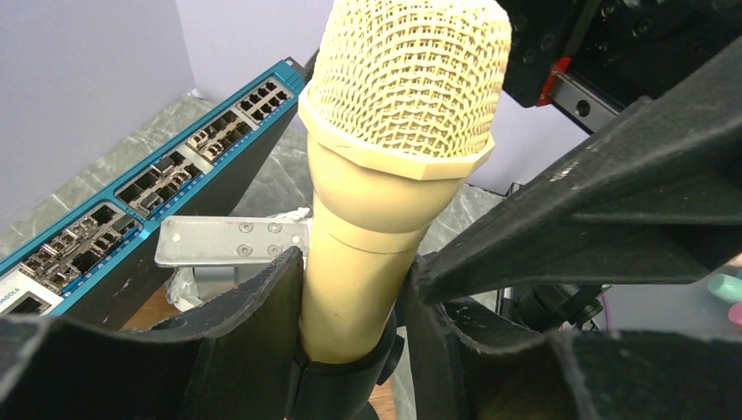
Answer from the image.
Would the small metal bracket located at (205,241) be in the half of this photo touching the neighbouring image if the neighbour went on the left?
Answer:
yes
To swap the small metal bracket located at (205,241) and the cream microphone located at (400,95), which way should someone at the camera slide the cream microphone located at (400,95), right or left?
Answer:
left
